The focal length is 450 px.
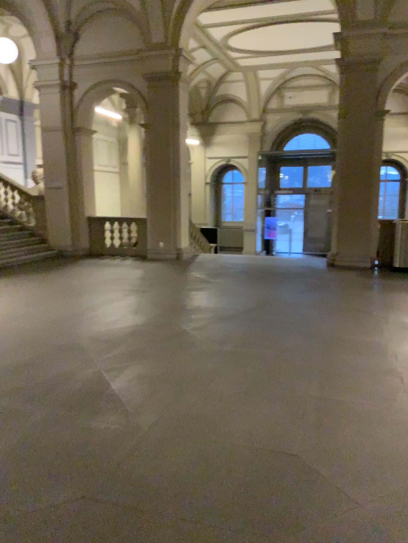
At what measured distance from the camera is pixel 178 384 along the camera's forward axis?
3.76 m

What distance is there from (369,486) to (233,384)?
148 centimetres

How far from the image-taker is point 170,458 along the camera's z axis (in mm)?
2701

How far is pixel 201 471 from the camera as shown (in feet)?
8.46

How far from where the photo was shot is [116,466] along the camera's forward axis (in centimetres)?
262

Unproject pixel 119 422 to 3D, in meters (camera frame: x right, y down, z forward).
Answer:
(-0.58, 1.08, 3.12)

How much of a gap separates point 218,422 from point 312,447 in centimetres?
65

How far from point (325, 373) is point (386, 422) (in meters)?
0.88

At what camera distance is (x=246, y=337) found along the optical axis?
4.96 metres

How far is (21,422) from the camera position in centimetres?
313

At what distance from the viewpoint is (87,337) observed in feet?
16.1

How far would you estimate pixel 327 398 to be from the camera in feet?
11.4

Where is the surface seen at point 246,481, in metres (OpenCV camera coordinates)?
(0.24, 1.18, 2.48)

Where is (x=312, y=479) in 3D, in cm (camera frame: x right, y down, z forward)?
(60, 118, 250)

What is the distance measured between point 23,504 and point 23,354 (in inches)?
90.9

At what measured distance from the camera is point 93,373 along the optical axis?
3969 millimetres
